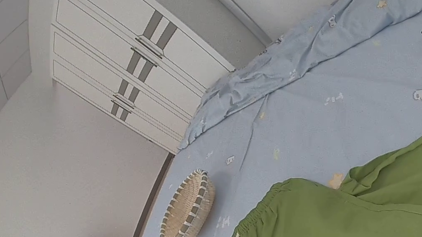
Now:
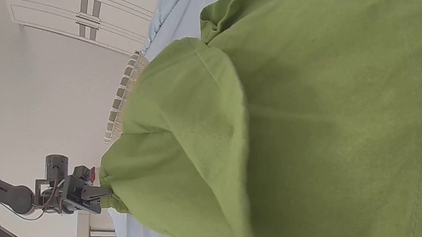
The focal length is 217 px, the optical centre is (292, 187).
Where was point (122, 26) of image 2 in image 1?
[153, 116]
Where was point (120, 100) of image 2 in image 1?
[194, 217]
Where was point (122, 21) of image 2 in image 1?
[155, 112]
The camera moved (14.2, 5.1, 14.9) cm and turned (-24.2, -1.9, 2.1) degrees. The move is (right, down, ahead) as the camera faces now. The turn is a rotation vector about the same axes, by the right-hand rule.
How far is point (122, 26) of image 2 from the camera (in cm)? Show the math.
In image 1: (153, 116)
Lens distortion: too large to triangulate
Depth: about 128.3 cm
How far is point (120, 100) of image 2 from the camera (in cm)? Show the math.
In image 1: (194, 217)
Lens distortion: too large to triangulate
Depth: about 38.6 cm
